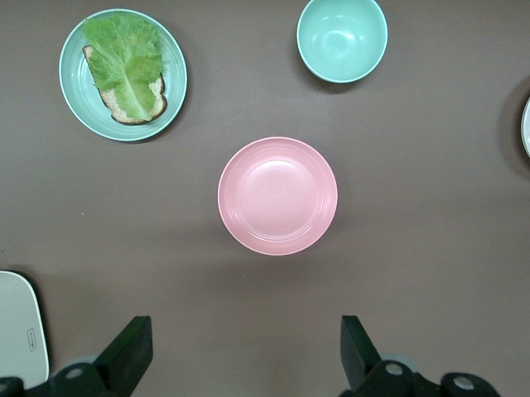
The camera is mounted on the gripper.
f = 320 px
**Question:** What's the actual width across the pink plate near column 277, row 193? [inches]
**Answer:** 7.8 in

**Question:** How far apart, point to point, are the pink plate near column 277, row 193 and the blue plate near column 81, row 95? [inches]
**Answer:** 14.0 in

